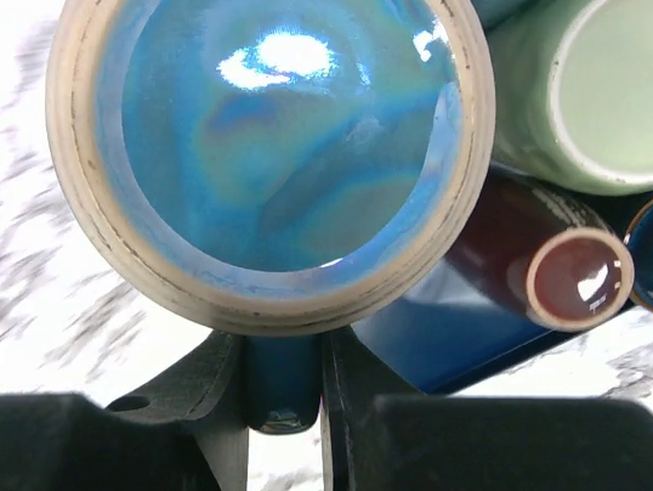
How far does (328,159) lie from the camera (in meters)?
0.096

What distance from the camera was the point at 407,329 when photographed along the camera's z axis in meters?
0.292

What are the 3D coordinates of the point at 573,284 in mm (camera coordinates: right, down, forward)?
(97, 16, 190)

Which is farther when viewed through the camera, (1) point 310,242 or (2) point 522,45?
(2) point 522,45

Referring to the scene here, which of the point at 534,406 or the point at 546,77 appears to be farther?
the point at 546,77

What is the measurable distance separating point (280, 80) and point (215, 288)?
0.141ft

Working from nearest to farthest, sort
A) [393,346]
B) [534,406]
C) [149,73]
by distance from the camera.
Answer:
[534,406]
[149,73]
[393,346]

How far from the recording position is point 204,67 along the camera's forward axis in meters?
0.091

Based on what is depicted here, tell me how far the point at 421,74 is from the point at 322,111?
0.021m

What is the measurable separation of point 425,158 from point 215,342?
0.061 m

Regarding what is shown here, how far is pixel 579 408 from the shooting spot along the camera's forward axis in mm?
36

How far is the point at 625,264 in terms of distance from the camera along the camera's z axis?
187mm

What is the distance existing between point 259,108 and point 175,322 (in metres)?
0.233

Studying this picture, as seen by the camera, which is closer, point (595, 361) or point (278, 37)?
point (278, 37)

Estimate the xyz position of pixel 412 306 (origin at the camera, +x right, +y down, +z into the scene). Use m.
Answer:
(0.051, 0.037, 0.288)

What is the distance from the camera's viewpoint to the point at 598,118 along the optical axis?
6.75 inches

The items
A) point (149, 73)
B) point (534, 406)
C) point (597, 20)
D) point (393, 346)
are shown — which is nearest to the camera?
point (534, 406)

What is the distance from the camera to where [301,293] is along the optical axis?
0.321 feet

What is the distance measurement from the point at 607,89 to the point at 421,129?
0.111 metres

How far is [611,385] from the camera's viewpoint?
30.2 centimetres

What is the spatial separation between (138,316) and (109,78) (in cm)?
23.6

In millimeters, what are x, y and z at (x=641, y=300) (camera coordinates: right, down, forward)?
(140, 25, 214)

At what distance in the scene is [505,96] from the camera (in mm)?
192
